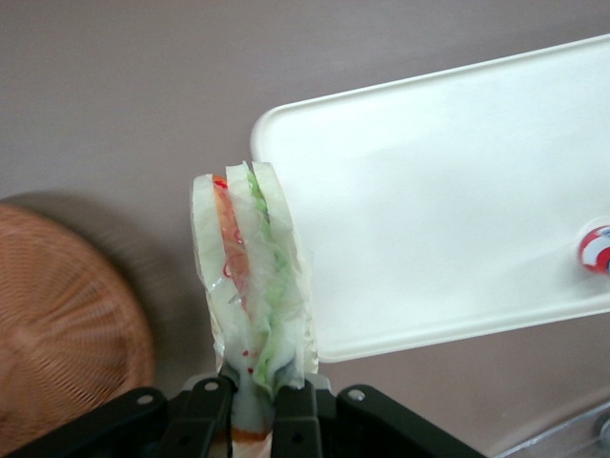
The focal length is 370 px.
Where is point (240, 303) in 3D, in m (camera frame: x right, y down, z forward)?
(-0.026, 0.027, 0.145)

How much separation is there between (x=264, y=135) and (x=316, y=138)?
0.05 meters

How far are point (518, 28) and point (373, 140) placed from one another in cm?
16.0

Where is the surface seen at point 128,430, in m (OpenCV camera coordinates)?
(-0.048, 0.052, 0.097)

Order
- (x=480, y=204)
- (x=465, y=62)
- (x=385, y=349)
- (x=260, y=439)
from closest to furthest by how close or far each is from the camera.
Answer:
(x=260, y=439), (x=465, y=62), (x=480, y=204), (x=385, y=349)

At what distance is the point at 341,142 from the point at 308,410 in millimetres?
287

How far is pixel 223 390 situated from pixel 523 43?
0.38 metres

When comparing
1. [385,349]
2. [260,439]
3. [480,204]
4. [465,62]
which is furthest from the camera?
[385,349]

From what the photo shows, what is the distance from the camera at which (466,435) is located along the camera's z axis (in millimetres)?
428

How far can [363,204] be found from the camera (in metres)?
0.37

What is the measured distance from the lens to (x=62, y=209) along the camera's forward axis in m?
0.37

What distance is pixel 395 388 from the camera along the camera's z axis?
0.42 m

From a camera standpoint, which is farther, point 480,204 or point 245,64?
point 480,204

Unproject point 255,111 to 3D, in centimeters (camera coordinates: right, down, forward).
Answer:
(-4.9, -11.6, 34.8)

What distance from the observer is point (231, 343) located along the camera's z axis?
13.7cm

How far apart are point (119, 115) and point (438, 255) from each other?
342mm

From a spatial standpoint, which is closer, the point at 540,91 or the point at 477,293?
the point at 540,91

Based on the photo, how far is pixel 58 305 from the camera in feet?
1.26

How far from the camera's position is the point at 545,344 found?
40.0 cm

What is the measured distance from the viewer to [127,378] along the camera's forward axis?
37.2 centimetres

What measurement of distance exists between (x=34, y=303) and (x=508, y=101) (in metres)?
0.51

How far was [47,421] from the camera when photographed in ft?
1.36

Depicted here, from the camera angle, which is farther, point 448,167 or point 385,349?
point 385,349
